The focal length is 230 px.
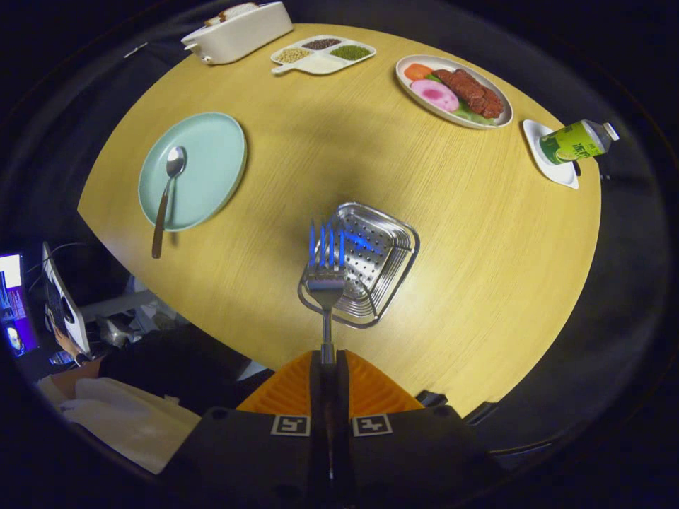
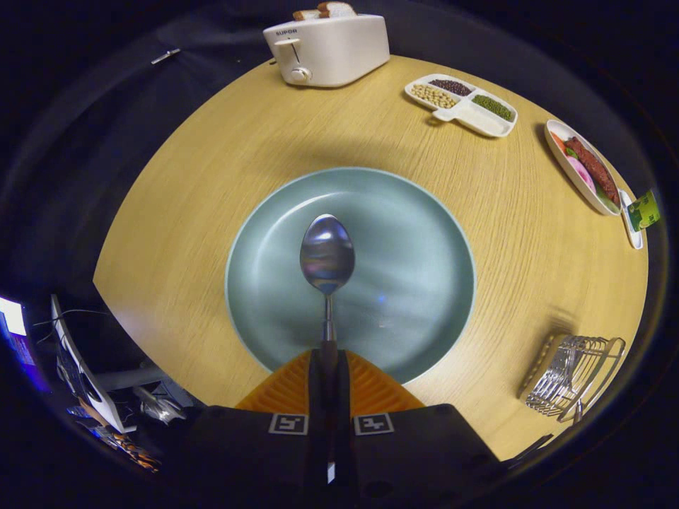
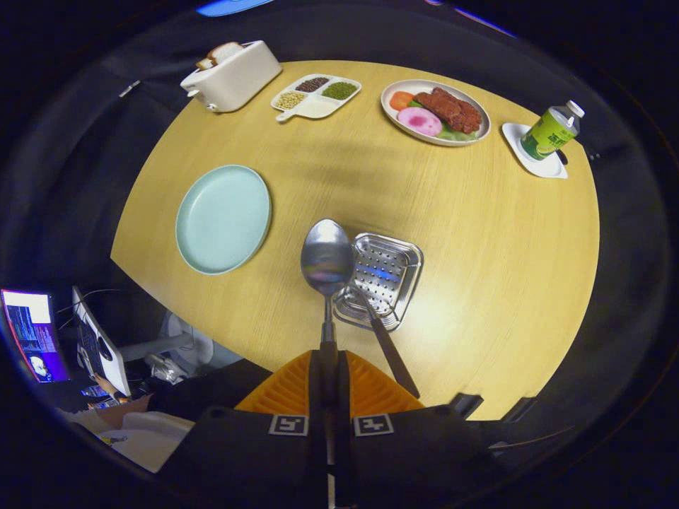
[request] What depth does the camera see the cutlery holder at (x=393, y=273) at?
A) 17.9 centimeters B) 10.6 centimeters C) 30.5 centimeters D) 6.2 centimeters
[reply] C)
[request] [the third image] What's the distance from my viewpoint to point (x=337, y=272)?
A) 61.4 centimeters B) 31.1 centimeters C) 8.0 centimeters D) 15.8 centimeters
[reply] D)
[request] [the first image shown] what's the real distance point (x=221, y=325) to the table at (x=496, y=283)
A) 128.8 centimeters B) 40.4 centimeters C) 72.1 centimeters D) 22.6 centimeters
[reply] B)
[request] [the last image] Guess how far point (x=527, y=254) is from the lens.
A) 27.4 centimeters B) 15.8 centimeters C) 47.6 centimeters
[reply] A)
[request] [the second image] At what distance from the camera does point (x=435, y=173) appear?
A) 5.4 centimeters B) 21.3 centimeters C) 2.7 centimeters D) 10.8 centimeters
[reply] B)
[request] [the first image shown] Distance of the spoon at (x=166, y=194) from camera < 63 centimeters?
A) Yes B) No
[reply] A)
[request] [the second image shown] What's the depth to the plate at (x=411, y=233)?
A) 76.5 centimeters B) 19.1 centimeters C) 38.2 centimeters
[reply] B)
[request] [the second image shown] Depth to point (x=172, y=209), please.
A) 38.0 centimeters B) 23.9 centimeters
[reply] B)
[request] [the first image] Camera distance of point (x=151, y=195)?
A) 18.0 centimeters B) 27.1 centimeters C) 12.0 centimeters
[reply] B)
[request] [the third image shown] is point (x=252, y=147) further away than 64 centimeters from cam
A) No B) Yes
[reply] A)
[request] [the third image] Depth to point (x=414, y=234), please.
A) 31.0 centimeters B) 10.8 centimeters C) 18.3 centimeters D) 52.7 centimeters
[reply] A)
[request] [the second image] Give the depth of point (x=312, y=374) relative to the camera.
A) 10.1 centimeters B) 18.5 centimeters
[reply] A)
